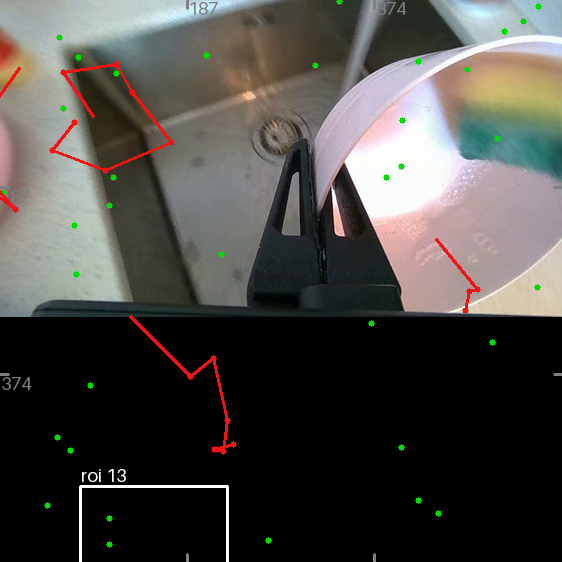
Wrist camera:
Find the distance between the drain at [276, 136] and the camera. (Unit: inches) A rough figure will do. around 22 in
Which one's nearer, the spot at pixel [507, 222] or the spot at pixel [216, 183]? the spot at pixel [507, 222]
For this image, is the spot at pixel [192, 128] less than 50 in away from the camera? yes
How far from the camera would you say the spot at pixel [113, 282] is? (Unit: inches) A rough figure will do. around 10 in
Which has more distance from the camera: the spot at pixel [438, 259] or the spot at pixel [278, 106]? the spot at pixel [278, 106]
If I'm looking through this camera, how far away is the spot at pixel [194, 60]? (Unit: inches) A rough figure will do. around 17 in
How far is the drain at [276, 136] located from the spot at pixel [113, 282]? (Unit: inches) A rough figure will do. around 15 in
